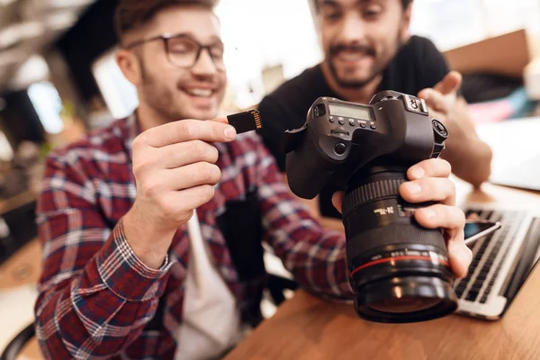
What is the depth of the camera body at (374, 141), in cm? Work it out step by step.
Edges: (287, 179), (444, 126)
Physical size ≈ 16.3 cm
Apparent size = √((444 - 287)² + (179 - 126)²) = 166 px
Focal length ≈ 330 px
Distance = focal length · physical size / apparent size = 330 · 16.3 / 166 = 32.4 cm
